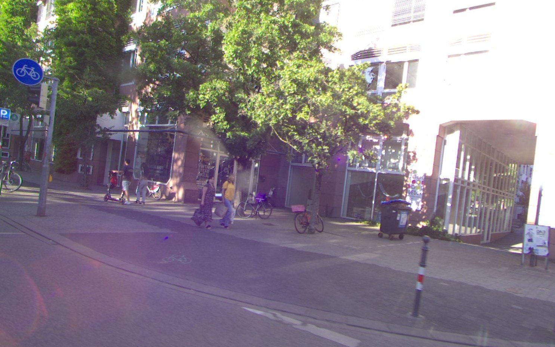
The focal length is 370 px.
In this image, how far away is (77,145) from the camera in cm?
1854

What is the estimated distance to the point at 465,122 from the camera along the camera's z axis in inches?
624

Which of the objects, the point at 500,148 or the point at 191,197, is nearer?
the point at 191,197

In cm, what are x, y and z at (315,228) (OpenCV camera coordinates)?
(136, 189, 1310)

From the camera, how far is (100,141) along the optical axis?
60.5 ft

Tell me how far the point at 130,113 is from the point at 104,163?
11.7ft

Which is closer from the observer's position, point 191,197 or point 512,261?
point 512,261

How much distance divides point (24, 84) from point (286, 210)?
1448 cm

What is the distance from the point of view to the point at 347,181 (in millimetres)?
20176

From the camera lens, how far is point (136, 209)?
45.3 feet

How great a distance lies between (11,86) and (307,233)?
2310 cm

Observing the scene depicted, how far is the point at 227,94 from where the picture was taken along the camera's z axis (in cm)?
1252

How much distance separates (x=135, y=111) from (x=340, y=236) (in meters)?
14.0

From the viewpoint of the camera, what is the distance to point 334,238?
12880mm

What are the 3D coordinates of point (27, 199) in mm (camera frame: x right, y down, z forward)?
(-7995, 818, 12063)

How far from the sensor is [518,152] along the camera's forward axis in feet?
71.6

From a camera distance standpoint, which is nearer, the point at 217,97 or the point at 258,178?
the point at 217,97

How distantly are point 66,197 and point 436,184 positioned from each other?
15.4m

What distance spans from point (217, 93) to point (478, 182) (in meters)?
14.8

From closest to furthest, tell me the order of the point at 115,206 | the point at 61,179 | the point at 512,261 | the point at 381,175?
the point at 512,261, the point at 115,206, the point at 381,175, the point at 61,179

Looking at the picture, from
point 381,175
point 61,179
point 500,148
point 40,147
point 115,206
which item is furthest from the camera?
point 40,147

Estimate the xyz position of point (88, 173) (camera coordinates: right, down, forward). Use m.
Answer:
(-9.47, 0.00, 18.90)

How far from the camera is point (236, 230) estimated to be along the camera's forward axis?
1179 cm
